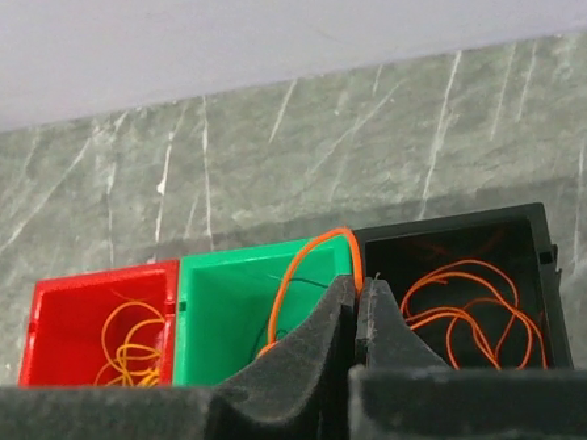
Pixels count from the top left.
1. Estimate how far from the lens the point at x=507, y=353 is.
I'd estimate 14 in.
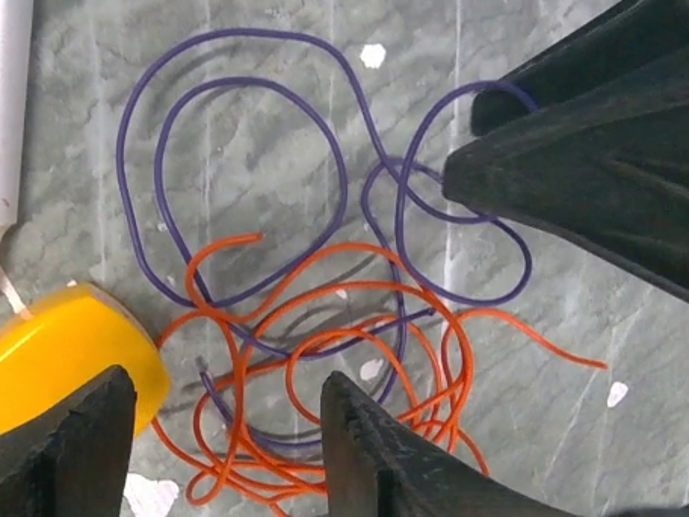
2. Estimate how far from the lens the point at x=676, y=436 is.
I'd estimate 11 in.
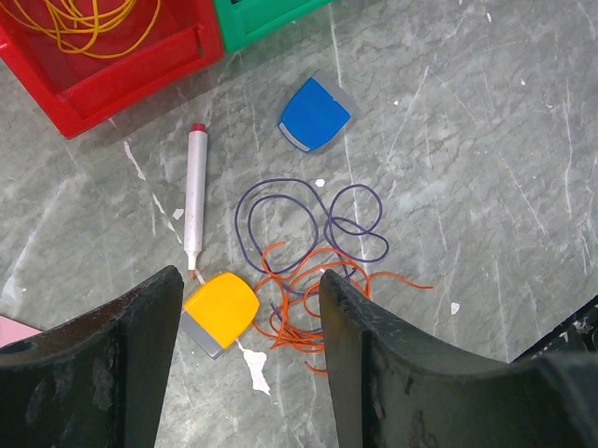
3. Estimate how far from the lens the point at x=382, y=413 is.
I'd estimate 3 in.
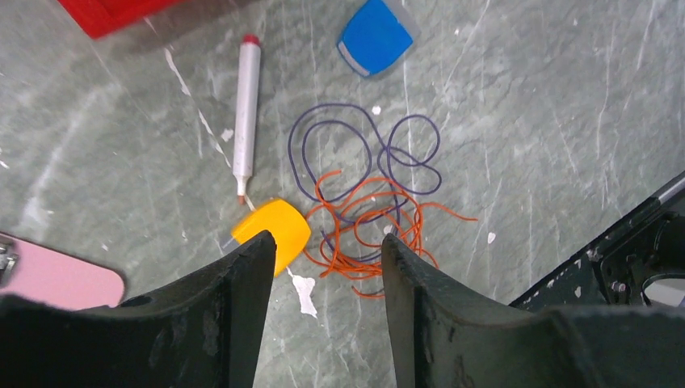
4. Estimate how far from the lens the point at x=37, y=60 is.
I'd estimate 8 in.
